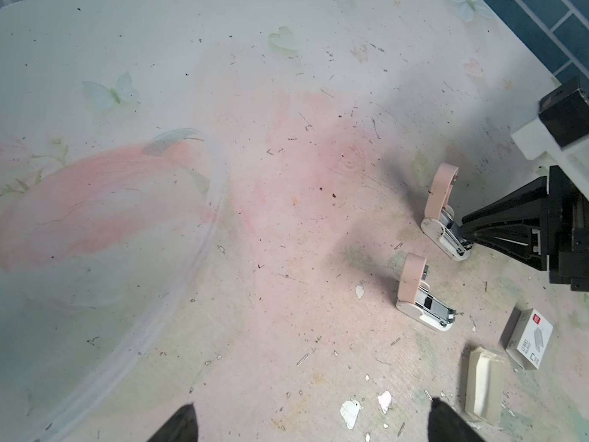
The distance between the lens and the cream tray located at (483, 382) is 26.3 cm.
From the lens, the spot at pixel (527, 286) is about 33.7 cm away.
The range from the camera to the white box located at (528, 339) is 29.0 cm.
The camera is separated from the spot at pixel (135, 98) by 29.4 cm.
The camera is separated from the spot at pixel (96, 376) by 20.9 cm.
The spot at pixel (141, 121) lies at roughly 28.7 cm from the camera.
